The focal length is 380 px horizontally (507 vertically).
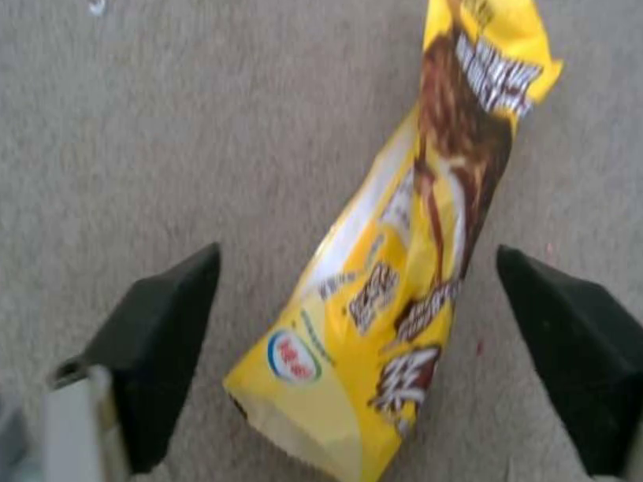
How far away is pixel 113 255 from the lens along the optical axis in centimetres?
16.2

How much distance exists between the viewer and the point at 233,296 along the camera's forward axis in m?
0.165

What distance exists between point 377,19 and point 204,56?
0.096m

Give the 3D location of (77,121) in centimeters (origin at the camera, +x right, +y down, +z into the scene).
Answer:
(-11.4, -4.2, 18.1)

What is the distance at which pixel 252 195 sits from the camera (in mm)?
179

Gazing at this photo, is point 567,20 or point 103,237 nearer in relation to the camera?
point 103,237

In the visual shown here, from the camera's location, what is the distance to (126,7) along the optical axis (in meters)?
0.209

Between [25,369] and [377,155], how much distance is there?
0.159 m

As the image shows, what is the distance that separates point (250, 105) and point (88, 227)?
8.3 cm

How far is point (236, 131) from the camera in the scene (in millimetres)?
187

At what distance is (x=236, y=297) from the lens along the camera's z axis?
0.165m

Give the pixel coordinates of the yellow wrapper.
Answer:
(411, 257)

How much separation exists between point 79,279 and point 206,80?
0.091 metres

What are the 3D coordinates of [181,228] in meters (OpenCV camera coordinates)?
(-0.061, -0.004, 0.170)

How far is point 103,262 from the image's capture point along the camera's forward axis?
16.0 cm

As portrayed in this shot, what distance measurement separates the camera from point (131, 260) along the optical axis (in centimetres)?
16.2
